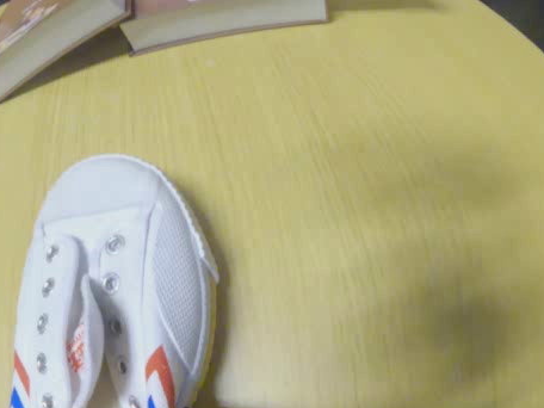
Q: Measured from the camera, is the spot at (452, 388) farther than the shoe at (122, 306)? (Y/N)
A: Y
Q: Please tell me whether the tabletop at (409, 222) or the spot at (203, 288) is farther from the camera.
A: tabletop at (409, 222)
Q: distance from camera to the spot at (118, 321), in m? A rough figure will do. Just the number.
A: 0.14
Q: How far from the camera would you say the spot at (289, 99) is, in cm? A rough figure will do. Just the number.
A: 25
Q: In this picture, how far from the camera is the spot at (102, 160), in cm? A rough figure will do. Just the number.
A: 18
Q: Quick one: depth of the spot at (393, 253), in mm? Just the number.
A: 194
